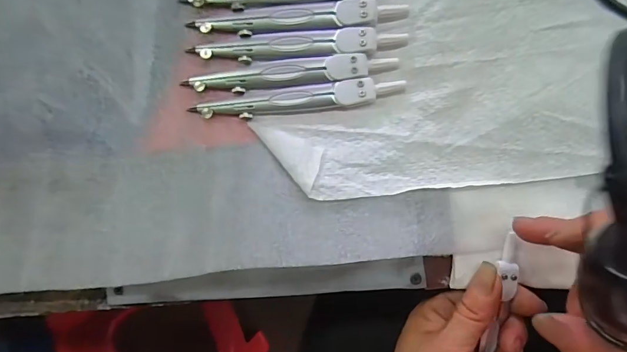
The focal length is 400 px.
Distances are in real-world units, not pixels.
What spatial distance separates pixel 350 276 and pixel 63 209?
18.5cm

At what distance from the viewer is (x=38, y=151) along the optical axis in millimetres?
267

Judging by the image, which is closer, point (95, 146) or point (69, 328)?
point (95, 146)

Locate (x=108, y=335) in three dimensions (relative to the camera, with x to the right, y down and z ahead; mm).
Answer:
(-260, 205, 528)

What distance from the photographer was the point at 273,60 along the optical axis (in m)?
0.25

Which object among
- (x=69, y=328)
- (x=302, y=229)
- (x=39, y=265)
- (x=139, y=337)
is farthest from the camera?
(x=139, y=337)

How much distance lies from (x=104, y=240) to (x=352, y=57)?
0.19 m

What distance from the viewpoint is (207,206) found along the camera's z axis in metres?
0.24

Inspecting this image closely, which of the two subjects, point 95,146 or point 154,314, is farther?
point 154,314

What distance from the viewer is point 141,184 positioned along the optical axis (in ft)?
0.85

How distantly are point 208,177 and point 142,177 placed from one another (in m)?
0.04

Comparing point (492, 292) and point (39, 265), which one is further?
point (39, 265)

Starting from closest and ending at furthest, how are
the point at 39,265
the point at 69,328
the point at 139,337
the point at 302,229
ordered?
the point at 302,229
the point at 39,265
the point at 69,328
the point at 139,337

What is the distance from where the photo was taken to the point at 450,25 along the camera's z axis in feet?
0.77

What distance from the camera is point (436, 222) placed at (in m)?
0.23

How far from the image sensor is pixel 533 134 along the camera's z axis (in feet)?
0.77

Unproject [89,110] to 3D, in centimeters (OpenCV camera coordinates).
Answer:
(-13.8, -4.0, 26.6)

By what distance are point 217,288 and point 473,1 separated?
0.760 feet

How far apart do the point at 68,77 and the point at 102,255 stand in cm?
11.2

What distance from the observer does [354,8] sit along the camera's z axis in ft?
0.78

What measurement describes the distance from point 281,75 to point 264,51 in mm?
17

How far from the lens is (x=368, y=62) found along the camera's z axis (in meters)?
0.24

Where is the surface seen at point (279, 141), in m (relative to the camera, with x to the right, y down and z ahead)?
(-0.020, -0.020, 0.243)
